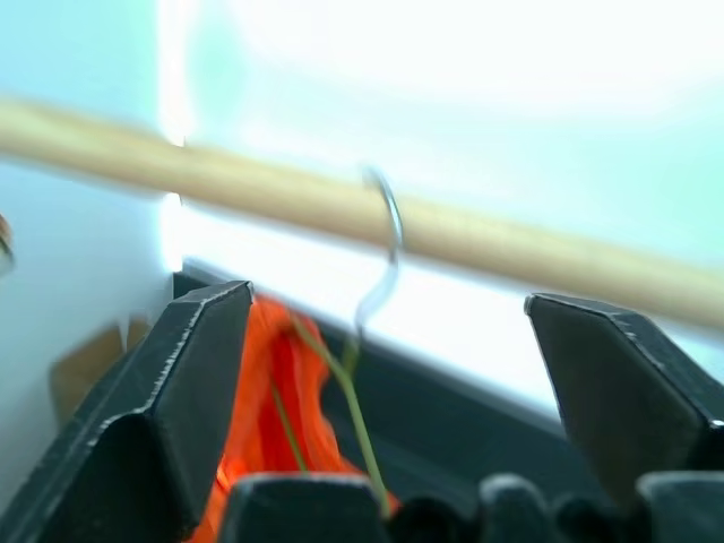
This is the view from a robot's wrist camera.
the surface at (169, 411) camera depth:
6.1cm.
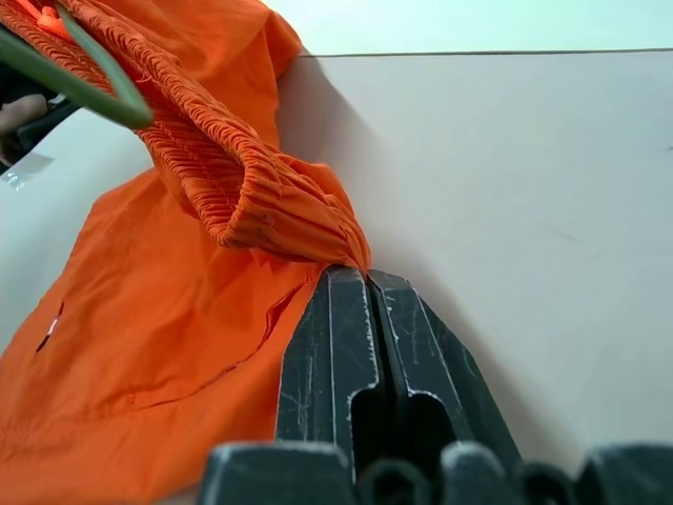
the surface at (179, 485) camera depth:
14.6cm.
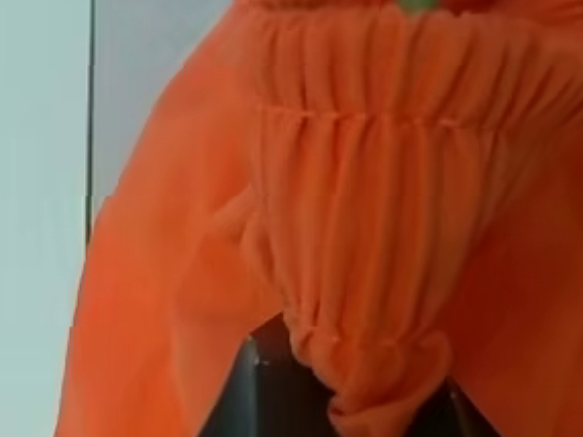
the surface at (270, 146) camera depth:
6.6cm.
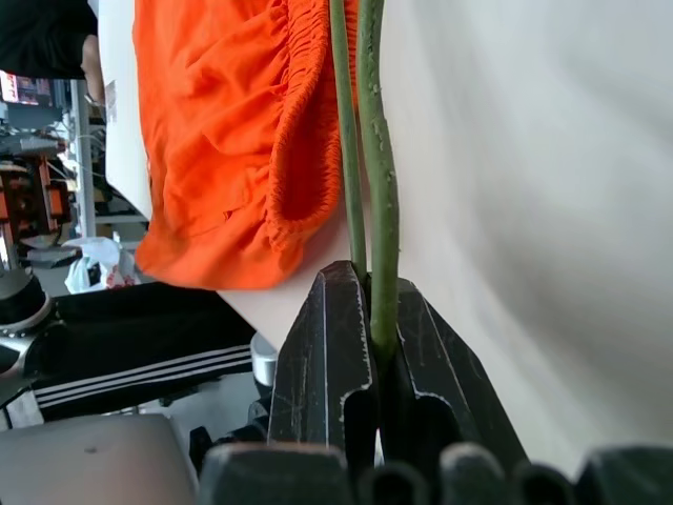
the surface at (431, 96) camera depth:
13.4cm.
